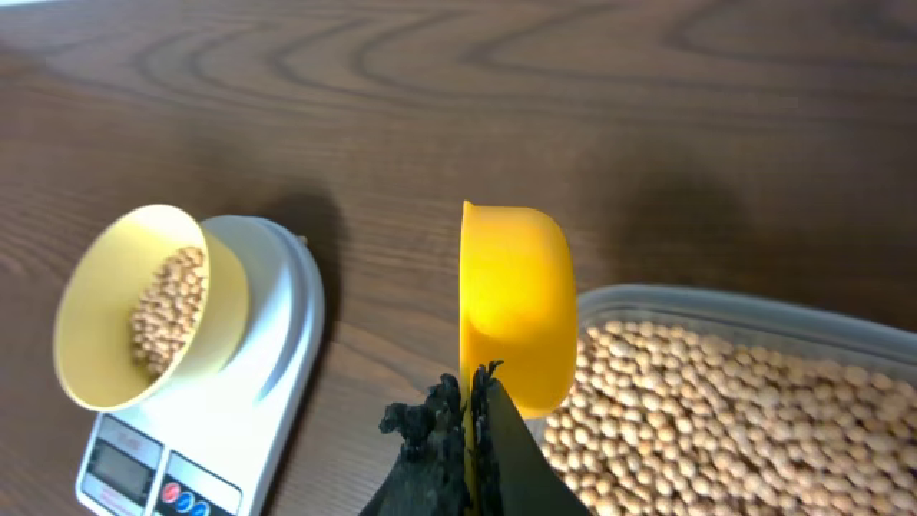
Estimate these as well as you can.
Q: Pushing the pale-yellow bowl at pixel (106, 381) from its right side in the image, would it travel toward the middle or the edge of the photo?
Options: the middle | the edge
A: the edge
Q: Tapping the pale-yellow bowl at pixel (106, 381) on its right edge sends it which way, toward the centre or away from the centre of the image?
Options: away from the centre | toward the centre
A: away from the centre
